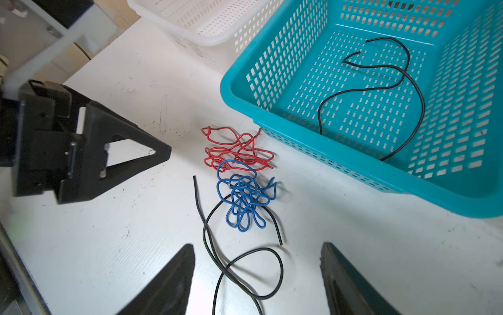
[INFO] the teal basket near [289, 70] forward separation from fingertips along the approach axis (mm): 264
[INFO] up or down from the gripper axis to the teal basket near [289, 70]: up
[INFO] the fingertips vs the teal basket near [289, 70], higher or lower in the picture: lower
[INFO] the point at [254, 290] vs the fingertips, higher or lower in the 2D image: lower
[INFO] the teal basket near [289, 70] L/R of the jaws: right
